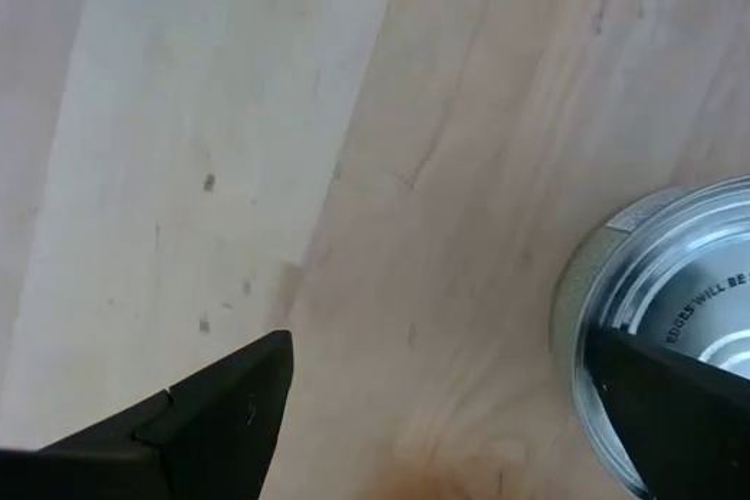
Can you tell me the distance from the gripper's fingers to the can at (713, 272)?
6.9 cm

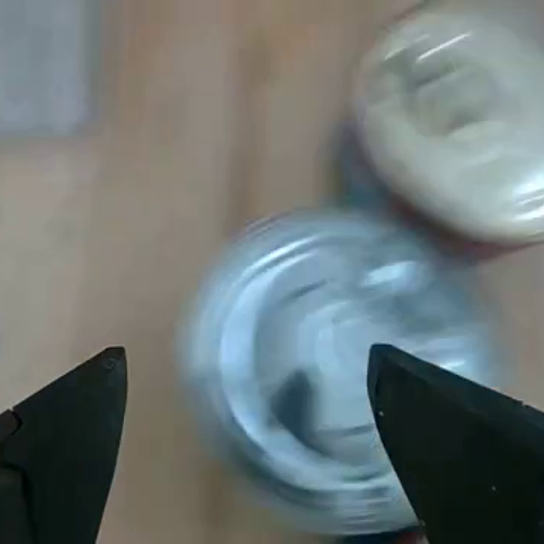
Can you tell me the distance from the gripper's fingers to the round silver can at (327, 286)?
4.6 cm

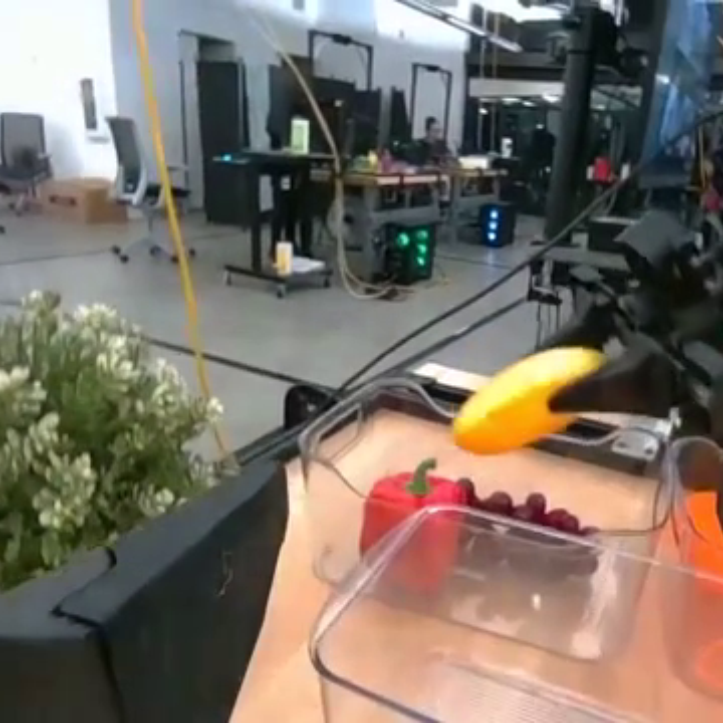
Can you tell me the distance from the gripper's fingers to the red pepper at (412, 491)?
35.7 cm

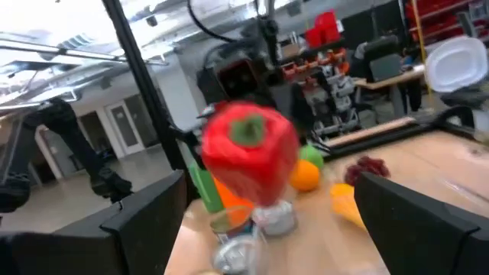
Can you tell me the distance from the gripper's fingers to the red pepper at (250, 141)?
7.1 cm

